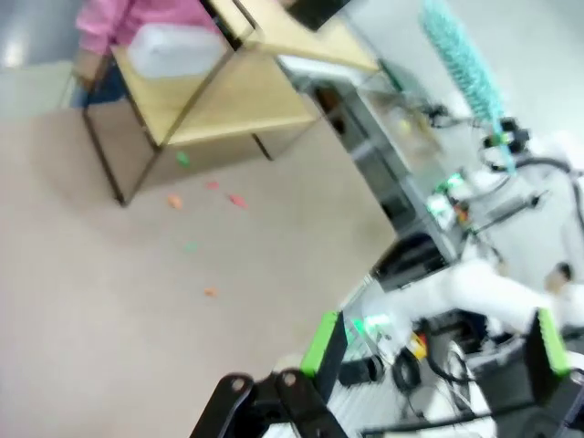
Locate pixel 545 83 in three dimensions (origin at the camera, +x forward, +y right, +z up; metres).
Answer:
(1.543, 1.598, 0.991)

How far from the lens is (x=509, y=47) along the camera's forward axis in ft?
5.165

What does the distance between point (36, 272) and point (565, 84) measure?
8.631ft

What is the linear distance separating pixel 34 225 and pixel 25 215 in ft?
0.073

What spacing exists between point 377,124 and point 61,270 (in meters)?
1.314

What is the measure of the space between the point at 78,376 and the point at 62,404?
5.1 centimetres

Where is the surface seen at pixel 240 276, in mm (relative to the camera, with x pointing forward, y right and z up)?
(649, -117, -81)

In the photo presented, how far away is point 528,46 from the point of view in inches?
59.92

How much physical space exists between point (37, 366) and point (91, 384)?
0.276ft

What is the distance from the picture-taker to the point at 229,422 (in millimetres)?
83

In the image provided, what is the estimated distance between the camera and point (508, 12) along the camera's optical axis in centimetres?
149.6

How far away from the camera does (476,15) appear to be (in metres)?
1.595

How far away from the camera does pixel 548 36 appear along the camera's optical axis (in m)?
1.415

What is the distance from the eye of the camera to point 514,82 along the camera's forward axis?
1.638 metres

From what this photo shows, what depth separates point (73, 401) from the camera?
0.325 meters

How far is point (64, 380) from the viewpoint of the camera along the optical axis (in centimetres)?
33.0

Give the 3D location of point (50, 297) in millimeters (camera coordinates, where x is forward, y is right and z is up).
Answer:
(369, -351, -87)
